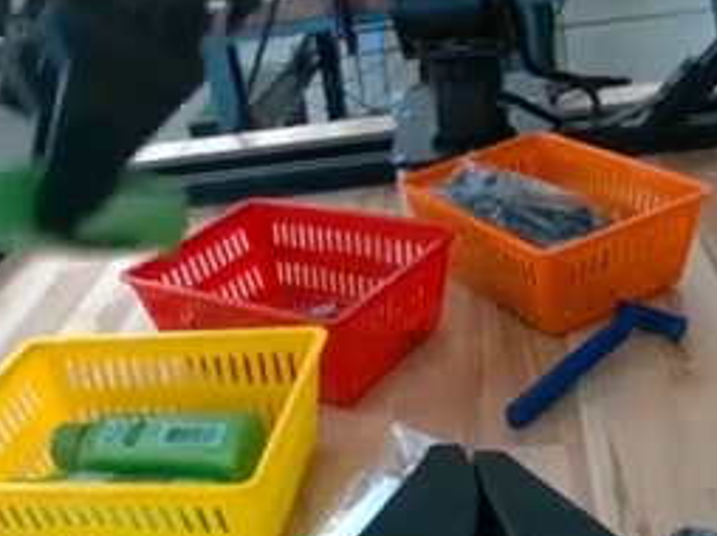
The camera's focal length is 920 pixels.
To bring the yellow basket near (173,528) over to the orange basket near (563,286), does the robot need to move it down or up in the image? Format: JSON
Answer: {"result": "up"}
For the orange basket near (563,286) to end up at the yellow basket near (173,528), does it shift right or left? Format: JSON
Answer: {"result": "left"}
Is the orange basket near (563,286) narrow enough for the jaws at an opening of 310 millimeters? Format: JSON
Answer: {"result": true}
